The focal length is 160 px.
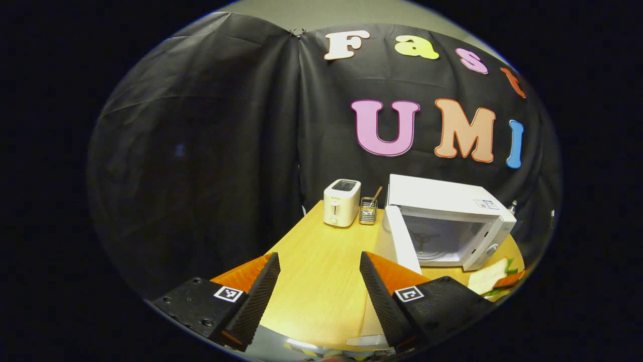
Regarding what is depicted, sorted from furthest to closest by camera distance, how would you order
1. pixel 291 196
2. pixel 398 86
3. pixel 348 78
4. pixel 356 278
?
pixel 291 196 → pixel 348 78 → pixel 398 86 → pixel 356 278

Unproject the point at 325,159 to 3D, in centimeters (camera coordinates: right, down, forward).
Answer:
(2.4, -15.2, 83.5)

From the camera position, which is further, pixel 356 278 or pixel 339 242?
pixel 339 242

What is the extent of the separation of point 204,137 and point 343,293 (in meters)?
0.69

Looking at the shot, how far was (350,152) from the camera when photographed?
787mm

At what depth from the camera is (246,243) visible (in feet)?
2.11

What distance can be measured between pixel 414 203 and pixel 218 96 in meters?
0.73

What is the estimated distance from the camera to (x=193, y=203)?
417 mm

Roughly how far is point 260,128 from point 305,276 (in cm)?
65.5

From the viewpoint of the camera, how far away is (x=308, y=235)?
0.59 m

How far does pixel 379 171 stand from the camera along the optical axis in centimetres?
76.3

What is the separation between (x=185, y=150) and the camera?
370 millimetres

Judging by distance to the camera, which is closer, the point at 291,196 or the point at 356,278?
the point at 356,278

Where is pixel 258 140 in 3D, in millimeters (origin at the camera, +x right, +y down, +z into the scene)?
(-269, -214, 630)

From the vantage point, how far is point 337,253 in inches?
19.15

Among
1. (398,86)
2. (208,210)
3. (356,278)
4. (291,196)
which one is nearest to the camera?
(356,278)

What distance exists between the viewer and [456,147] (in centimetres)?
51.6

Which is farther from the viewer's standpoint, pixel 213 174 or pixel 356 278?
pixel 213 174

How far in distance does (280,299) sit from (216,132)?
2.064 feet

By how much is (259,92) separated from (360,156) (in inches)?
23.56

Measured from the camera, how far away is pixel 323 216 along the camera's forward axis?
0.67 metres

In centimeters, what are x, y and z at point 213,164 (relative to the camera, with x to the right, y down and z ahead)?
(-38.6, -8.1, 48.1)

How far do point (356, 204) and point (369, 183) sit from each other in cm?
18.1
